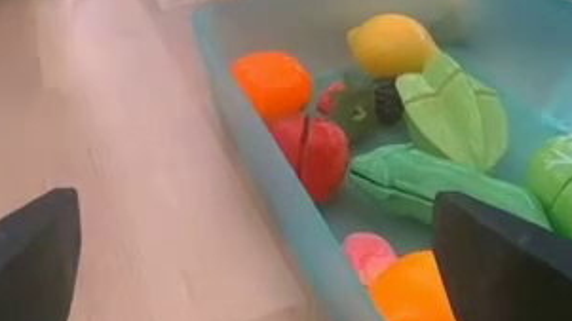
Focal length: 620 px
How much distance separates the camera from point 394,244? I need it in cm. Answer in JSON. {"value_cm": 30.1}
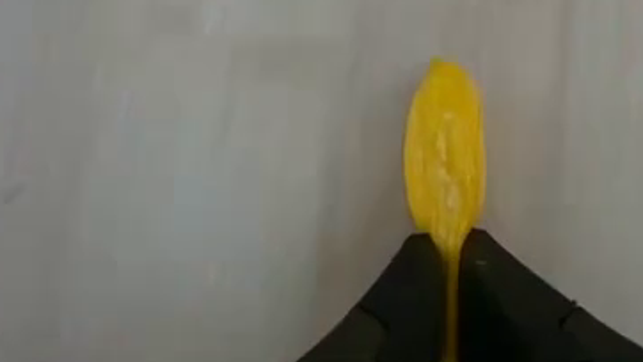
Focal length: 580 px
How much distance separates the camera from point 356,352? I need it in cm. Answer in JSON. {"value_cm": 6.3}
